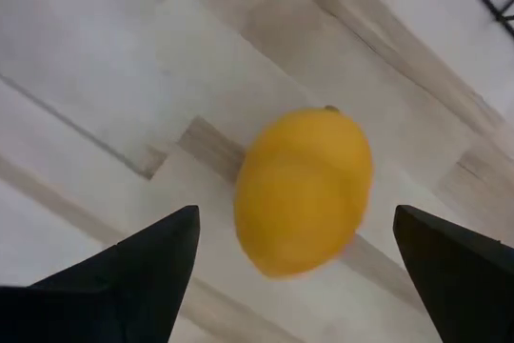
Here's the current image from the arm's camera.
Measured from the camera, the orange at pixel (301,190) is 4.5 inches away.
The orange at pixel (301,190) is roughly 2.2 inches across.
